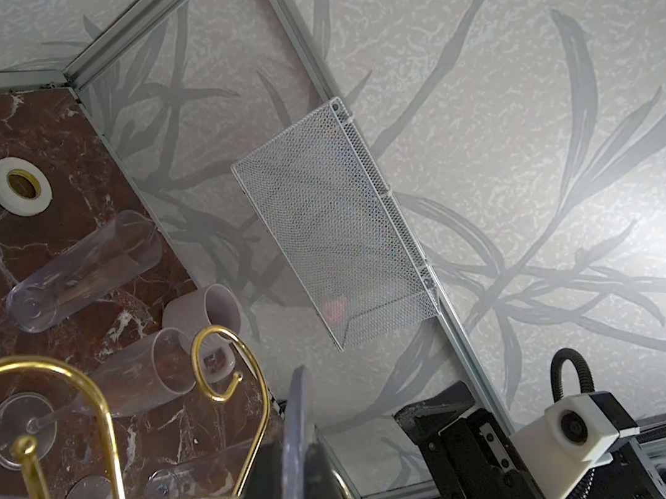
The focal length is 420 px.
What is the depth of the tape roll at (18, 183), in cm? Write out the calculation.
Real size ≈ 6.8 cm
Edge pixels: (1, 205), (38, 168)
Size in pixels = √((38 - 1)² + (205 - 168)²) = 52 px
Distance from the camera = focal length × real size / size in pixels = 420 × 6.8 / 52 = 54.9 cm
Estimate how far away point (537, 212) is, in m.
0.67
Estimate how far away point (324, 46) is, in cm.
65.9
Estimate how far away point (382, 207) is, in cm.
69.3
